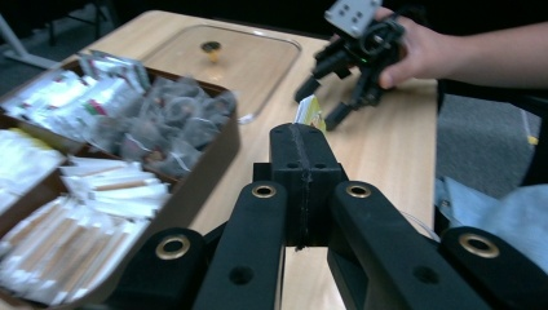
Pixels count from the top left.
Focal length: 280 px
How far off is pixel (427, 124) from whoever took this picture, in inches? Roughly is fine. Around 15 inches.
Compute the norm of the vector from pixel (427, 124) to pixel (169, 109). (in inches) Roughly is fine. Around 13 inches.
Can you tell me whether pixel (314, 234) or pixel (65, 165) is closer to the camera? Pixel (314, 234).
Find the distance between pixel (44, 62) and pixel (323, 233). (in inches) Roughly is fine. Around 81 inches.
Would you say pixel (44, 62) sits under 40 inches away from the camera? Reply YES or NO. NO.
